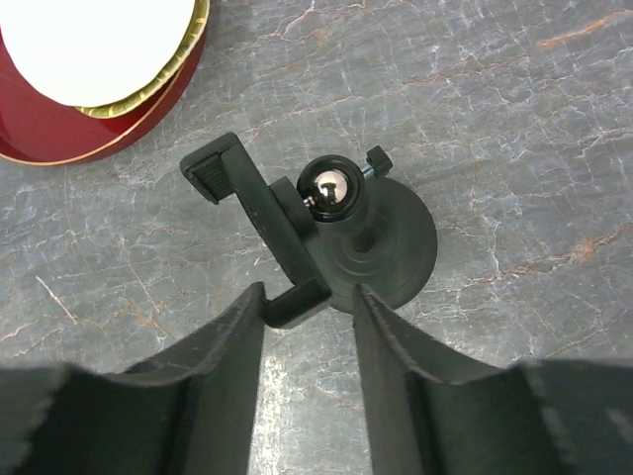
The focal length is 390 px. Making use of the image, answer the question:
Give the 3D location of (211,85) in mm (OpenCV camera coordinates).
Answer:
(-100, -147, 371)

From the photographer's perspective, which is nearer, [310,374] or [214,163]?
[214,163]

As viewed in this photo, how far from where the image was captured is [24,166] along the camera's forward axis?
40.6 centimetres

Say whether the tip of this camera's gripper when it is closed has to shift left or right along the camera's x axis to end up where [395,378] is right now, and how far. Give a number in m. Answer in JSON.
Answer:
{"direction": "right", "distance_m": 0.017}

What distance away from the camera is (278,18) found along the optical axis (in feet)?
1.200

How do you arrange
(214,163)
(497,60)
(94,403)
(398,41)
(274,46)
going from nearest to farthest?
(94,403), (214,163), (497,60), (398,41), (274,46)

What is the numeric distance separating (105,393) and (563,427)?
43 millimetres

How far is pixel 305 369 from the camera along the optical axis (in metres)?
0.313

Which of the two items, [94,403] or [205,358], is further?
[205,358]

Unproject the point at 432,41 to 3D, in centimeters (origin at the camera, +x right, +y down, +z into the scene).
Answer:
(10.1, -17.0, 33.0)

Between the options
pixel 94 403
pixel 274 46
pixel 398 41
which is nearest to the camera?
pixel 94 403

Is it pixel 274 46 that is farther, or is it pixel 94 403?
pixel 274 46

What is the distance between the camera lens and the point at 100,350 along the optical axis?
355mm

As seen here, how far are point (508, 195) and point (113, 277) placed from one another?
354 mm

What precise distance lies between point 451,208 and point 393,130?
0.082 metres

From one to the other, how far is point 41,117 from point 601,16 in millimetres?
529

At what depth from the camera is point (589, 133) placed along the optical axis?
11.54 inches

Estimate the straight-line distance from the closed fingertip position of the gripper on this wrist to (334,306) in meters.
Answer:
0.166

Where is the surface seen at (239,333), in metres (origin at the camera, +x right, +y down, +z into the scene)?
(-0.019, 0.024, 0.096)

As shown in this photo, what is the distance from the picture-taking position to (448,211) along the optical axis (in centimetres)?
30.7

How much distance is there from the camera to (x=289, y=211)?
0.149 meters

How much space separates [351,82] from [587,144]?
0.194 meters

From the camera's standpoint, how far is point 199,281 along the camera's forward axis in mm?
344

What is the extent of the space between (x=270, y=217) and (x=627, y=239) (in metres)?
0.279

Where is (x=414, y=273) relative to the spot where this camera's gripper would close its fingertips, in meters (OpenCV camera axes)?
(0.079, 0.007, 0.150)

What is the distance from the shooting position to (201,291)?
34.2cm

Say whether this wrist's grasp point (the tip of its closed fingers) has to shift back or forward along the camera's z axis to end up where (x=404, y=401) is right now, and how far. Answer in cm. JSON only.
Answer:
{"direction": "back", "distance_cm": 8.5}
